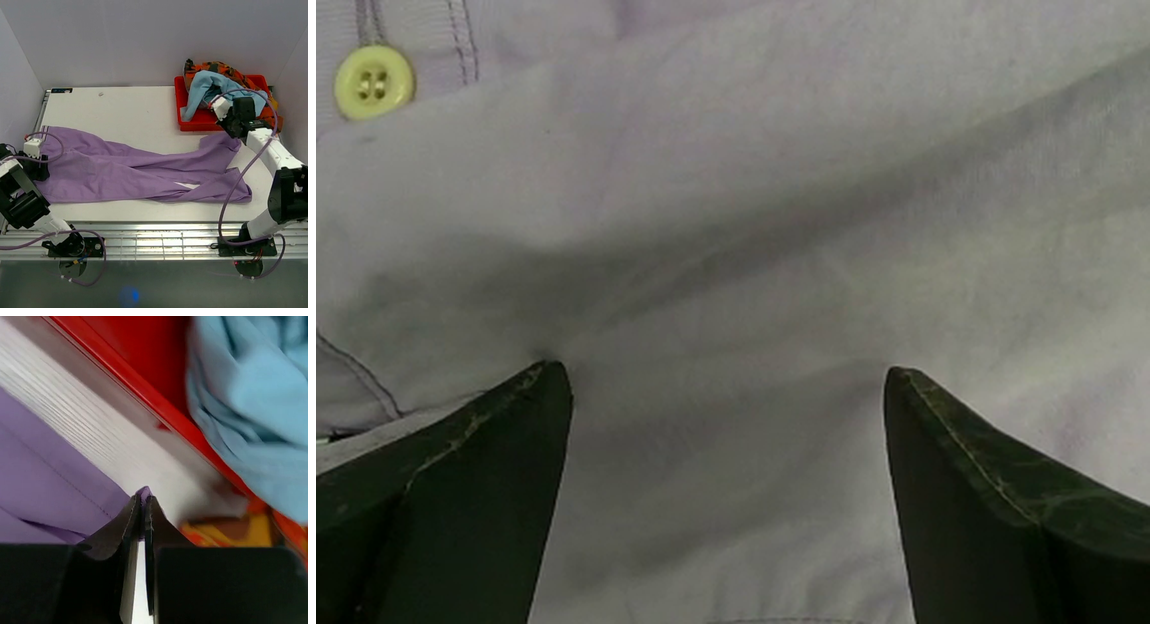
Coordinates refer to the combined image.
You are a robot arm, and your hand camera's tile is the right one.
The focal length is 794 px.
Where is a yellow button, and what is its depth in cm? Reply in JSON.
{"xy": [372, 82], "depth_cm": 14.6}
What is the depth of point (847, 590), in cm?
17.7
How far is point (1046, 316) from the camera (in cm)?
15.5
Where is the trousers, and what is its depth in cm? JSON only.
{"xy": [927, 110], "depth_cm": 13.2}
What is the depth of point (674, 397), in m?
0.158
